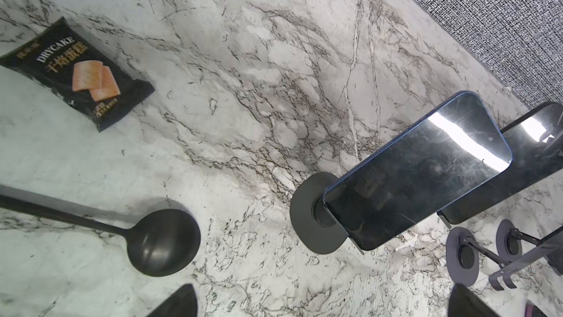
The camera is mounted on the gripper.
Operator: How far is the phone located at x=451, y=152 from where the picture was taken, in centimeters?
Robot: 19.5 centimeters.
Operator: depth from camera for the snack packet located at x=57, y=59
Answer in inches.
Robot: Depth: 7.2 inches.
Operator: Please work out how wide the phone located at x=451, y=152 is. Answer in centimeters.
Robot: Somewhere near 6.7 centimeters.
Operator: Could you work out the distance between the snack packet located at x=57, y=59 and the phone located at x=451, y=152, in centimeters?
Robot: 29.7 centimeters or so.
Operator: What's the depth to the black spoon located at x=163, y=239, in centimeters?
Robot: About 19.5 centimeters.
